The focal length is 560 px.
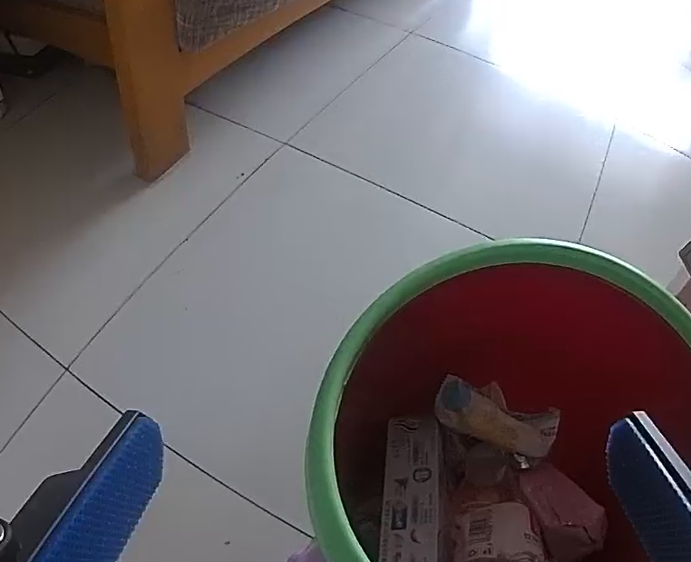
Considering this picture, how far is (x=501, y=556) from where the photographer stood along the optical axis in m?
0.276

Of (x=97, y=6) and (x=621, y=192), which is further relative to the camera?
(x=621, y=192)

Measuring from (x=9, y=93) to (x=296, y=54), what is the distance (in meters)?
0.724

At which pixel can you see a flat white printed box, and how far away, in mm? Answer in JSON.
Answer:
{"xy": [413, 507], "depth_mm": 333}

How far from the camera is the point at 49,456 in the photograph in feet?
2.174

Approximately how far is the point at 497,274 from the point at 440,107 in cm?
95.7

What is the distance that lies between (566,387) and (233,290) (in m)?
0.585

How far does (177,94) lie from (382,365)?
775 millimetres

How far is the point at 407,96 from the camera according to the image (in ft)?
3.945

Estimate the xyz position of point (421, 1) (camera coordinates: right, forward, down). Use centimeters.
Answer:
(22.0, 153.4, -84.8)

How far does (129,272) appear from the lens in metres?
0.855

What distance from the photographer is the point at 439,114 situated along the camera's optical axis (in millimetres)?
1172

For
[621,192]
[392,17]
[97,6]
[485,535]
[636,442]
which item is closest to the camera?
[636,442]

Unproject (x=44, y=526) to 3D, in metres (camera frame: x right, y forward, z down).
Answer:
(-0.049, 0.074, 0.039)

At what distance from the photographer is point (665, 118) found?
4.290 ft

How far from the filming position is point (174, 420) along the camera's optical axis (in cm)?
71.8

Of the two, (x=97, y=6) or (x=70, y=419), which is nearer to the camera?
(x=70, y=419)

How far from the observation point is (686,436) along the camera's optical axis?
28.5 cm
